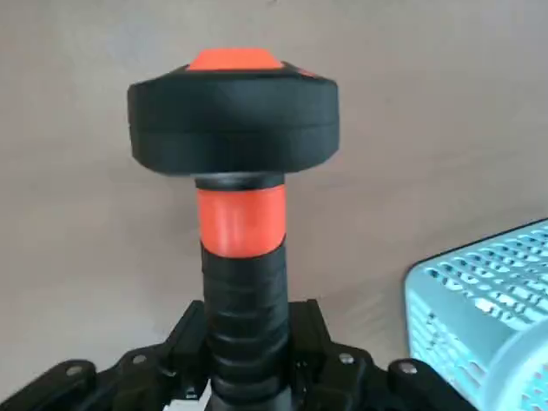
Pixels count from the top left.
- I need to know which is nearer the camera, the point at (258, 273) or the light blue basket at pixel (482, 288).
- the point at (258, 273)
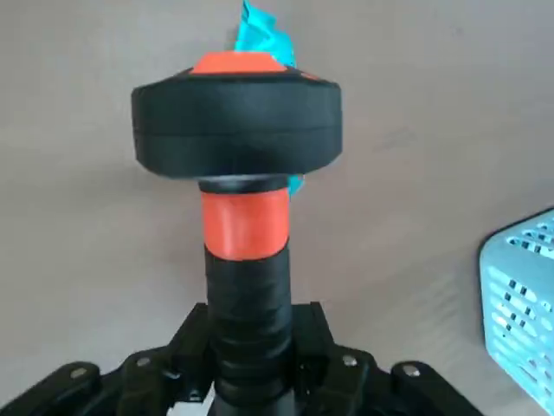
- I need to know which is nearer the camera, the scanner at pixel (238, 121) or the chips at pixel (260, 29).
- the scanner
